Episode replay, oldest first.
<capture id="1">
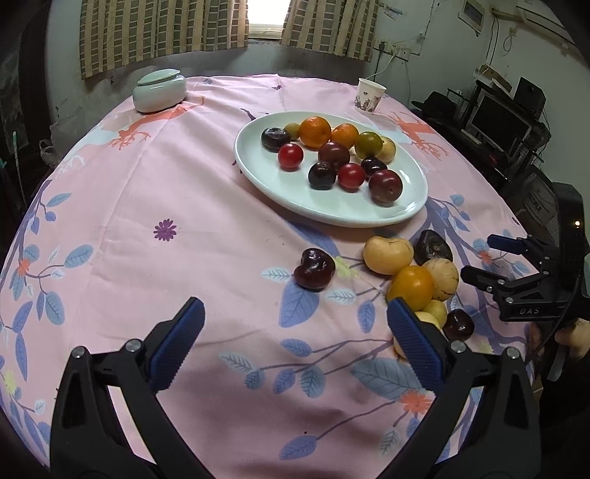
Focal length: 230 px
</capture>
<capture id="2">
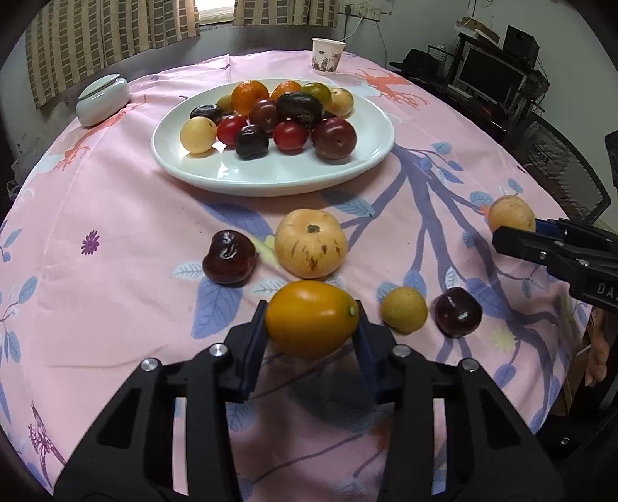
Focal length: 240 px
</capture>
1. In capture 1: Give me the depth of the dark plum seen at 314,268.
Approx. 170mm.
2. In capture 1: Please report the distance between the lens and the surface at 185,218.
Approx. 209mm.
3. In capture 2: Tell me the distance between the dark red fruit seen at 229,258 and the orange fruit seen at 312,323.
Approx. 62mm.
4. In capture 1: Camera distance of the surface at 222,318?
Approx. 153mm.
